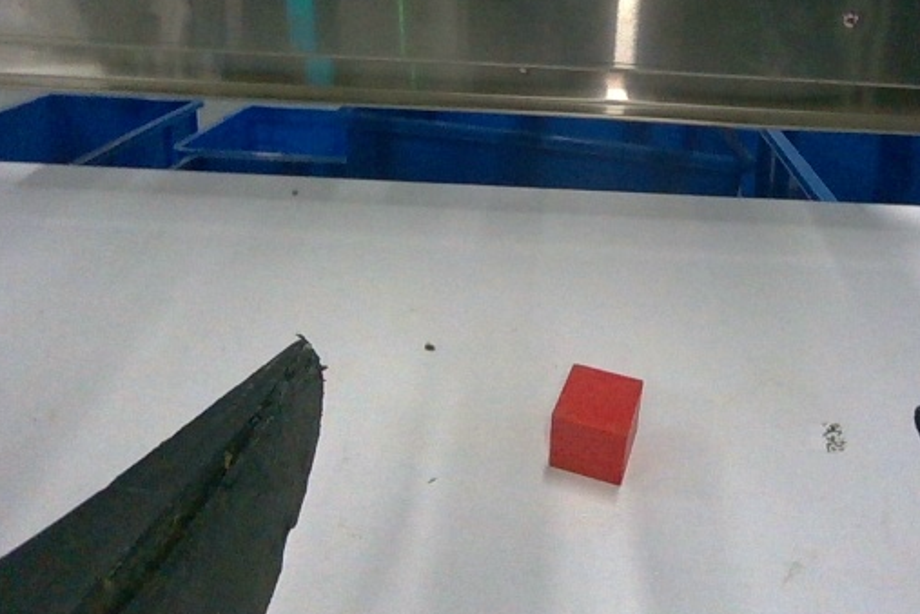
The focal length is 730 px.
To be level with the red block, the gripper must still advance 0.158 m.
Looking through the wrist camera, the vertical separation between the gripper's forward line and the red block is 0.174 m down.
